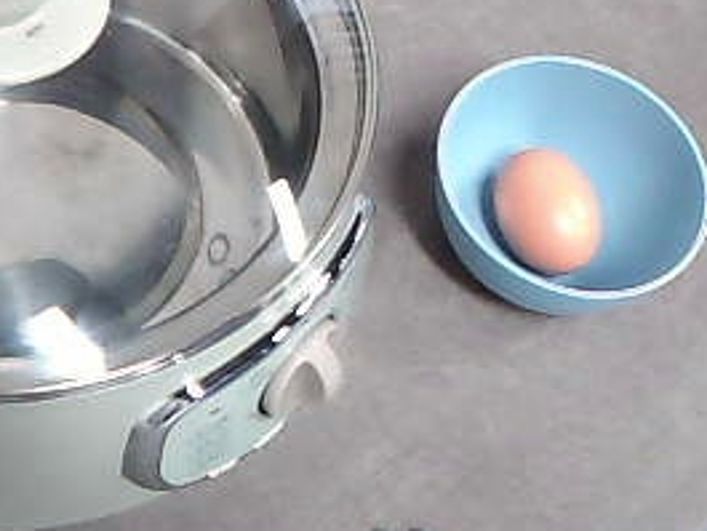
I'd like the distance from the camera to the surface at (164, 396). Use cm.
=> Depth: 35.7 centimeters.
Does the surface at (574, 412) sit beyond the 22 centimeters mark from the camera?
=> Yes
How far is the surface at (76, 246) from me, looking through this camera, in cm?
=> Approximately 47.4 centimeters.
Report the depth value at the surface at (492, 257). Use cm.
=> 48.0 centimeters, roughly.
How far does the surface at (532, 513) lie from the point of view of this shot, in cm?
=> It's roughly 48.3 centimeters from the lens.
Depth reading at the surface at (289, 38), in cm?
=> Around 43.7 centimeters.
